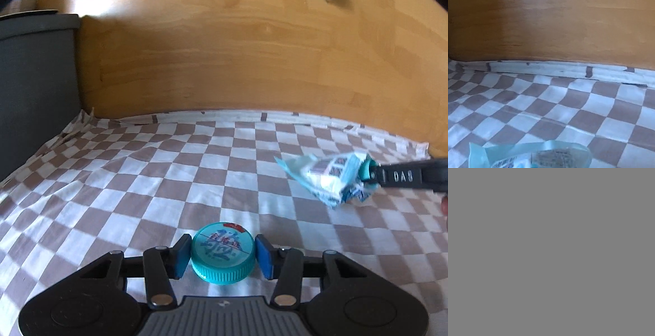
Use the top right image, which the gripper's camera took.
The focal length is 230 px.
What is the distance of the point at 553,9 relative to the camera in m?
0.39

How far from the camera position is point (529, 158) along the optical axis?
0.12 meters

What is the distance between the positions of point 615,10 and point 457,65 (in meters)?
0.43

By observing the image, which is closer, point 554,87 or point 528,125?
point 528,125

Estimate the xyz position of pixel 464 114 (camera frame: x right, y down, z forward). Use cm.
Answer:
(-14.2, 4.5, 35.5)

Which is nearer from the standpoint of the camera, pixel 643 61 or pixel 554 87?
pixel 643 61

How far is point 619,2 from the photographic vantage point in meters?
0.32

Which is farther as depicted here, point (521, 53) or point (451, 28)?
point (451, 28)

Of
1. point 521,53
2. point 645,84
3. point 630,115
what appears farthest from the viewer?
point 521,53

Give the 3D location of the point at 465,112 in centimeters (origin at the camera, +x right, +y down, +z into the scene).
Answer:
(-14.1, 4.3, 35.7)

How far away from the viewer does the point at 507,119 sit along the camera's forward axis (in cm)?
31.8

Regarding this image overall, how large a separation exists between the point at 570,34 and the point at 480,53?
25.3cm

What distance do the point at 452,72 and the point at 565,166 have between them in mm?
524

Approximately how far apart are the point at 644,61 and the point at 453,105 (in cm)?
33.1

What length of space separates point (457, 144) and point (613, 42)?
0.27 m

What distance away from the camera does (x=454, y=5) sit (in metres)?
0.53

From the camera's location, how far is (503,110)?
0.34m

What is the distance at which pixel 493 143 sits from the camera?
0.27m

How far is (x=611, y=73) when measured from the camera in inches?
14.11

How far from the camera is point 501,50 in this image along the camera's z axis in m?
0.50

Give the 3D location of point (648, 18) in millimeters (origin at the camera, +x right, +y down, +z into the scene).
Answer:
(136, -99, 303)

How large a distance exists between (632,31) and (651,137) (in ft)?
0.54

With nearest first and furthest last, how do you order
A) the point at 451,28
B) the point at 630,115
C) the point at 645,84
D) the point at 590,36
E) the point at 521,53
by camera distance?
1. the point at 630,115
2. the point at 645,84
3. the point at 590,36
4. the point at 521,53
5. the point at 451,28
